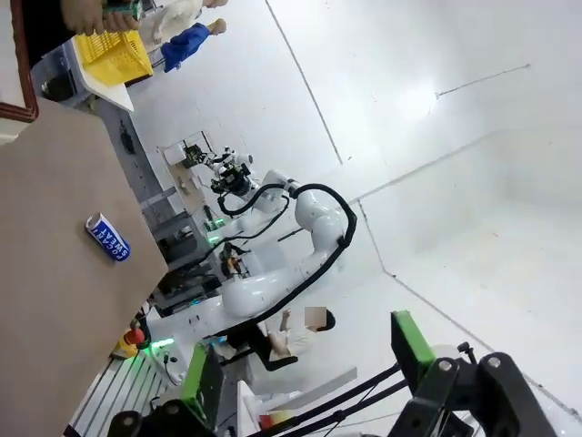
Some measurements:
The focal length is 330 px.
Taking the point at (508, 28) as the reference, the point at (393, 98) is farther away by 135 cm.
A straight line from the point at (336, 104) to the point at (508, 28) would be 262 cm long.
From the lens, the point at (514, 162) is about 417 cm away.
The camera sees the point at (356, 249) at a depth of 473 cm.
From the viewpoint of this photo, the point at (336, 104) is 426 cm away.
